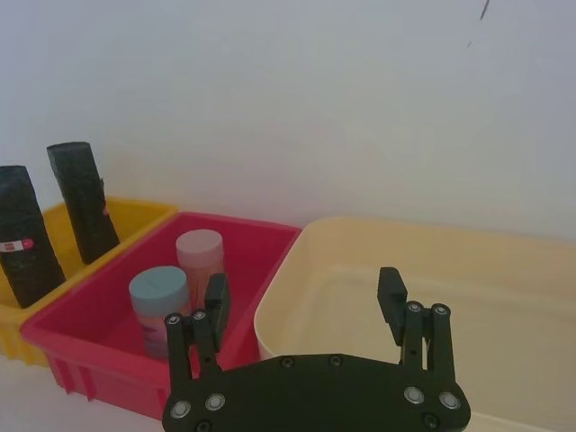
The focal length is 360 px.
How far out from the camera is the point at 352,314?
1.311 feet

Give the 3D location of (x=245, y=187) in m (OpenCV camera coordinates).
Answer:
(-0.063, -0.040, 0.501)

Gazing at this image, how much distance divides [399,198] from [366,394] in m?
0.372

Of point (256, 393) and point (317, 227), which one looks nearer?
point (256, 393)

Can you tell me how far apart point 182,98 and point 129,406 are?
0.362 meters

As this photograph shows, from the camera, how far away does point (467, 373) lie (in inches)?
12.82

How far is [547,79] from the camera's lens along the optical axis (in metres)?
0.348

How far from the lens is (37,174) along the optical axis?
23.52 inches

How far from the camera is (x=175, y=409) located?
103mm

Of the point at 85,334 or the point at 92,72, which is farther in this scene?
the point at 92,72

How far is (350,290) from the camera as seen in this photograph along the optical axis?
0.437 m

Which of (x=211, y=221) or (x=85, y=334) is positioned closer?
(x=85, y=334)

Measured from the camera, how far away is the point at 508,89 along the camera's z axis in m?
0.363

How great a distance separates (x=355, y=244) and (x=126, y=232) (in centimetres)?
33.3

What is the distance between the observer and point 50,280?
370 mm

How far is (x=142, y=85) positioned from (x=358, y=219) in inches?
13.36

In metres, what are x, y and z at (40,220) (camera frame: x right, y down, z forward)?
(-0.251, 0.004, 0.352)

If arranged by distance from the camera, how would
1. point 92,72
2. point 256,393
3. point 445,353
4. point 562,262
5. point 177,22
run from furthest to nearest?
point 92,72 > point 177,22 > point 562,262 > point 445,353 > point 256,393

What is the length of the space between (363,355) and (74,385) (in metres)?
0.262

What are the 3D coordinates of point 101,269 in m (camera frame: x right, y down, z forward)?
(-0.192, 0.055, 0.358)

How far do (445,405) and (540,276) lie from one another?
387mm

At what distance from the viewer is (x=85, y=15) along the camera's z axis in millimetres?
451

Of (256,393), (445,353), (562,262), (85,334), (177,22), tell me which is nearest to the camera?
(256,393)
